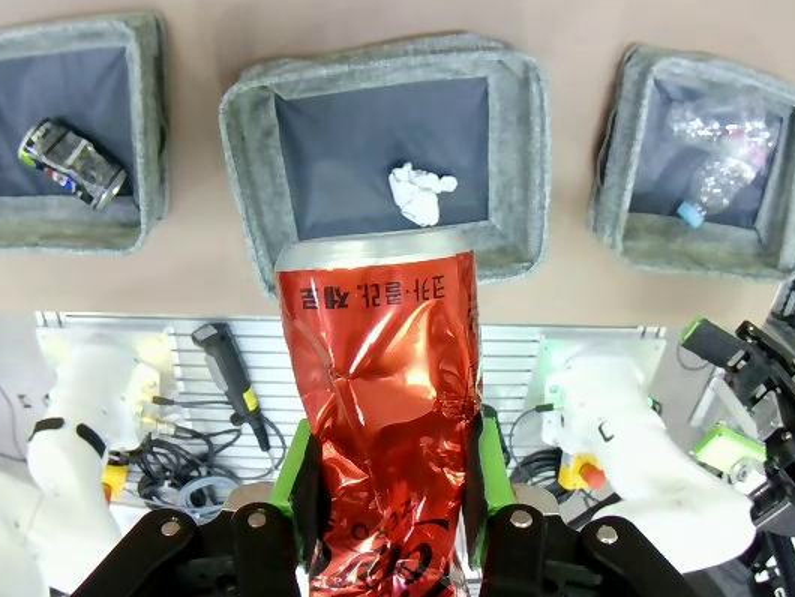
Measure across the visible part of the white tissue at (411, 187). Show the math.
True size ≈ 5.4 cm
Opposite edges: (389, 175), (436, 201)
Size in the image = √((436 − 389)² + (201 − 175)²) = 54 px
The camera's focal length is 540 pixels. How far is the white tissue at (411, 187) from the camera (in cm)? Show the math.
Depth = focal length × true size / size in the image = 540 × 5.4 / 54 = 54.0 cm
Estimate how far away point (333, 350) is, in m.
0.13
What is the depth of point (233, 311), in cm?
59.6
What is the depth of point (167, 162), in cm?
49.4
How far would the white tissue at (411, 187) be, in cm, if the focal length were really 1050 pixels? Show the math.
Depth = focal length × true size / size in the image = 1050 × 5.4 / 54 = 105.0 cm
